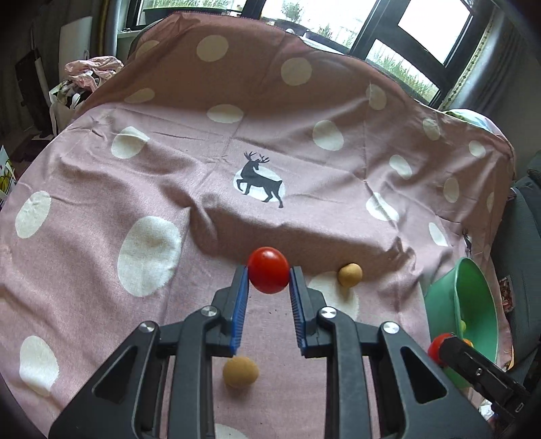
How far is the point at (337, 327) from where the picture was taken in centimeters? Leave out the unit. 6.9
Checking: how far is the point at (148, 209) from my camera right now in centimeters? Leave out the unit. 16.8
Please determine how far apart the point at (379, 335) and the point at (148, 209) are. Measure in centimeters. Leave out the unit. 19.6
